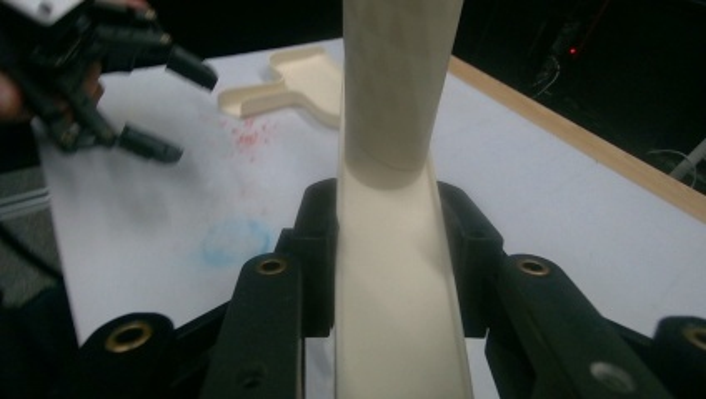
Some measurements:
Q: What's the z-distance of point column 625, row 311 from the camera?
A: 0.267 metres
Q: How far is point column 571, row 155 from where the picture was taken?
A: 0.409 metres
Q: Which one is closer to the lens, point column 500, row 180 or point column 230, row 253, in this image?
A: point column 230, row 253
